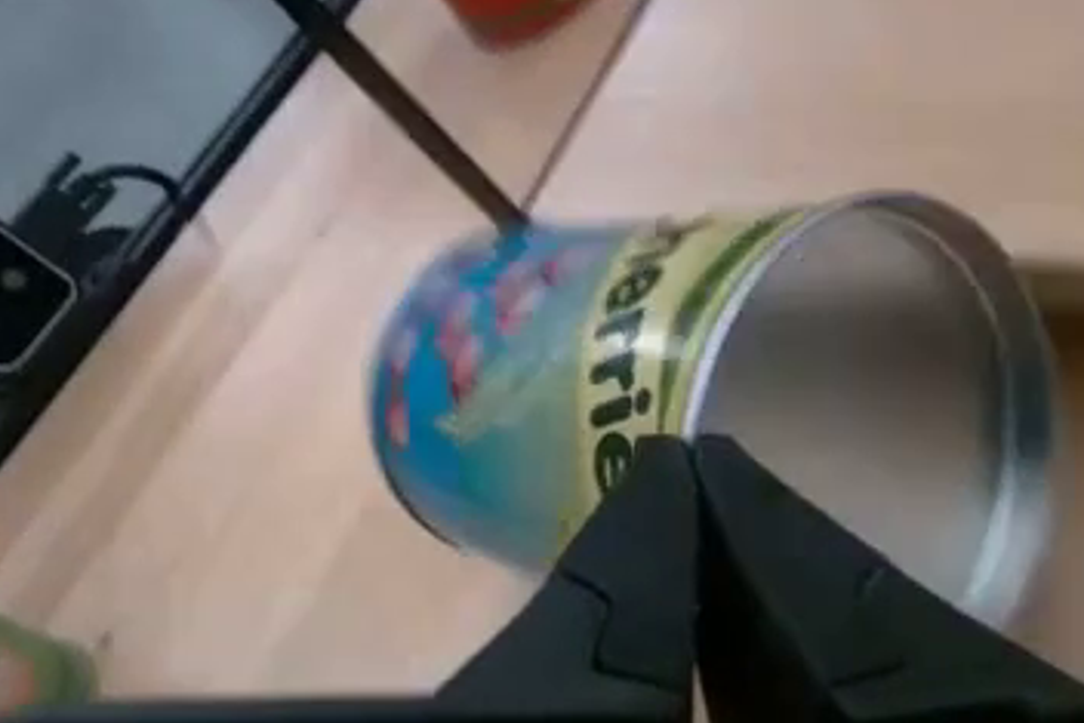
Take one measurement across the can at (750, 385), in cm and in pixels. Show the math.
True span ≈ 10.9 cm
Opposite edges: (383, 341), (1050, 421)
Span in pixels = √((1050 − 383)² + (421 − 341)²) = 672 px
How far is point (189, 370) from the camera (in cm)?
33.8
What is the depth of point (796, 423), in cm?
14.0
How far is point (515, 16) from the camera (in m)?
0.346
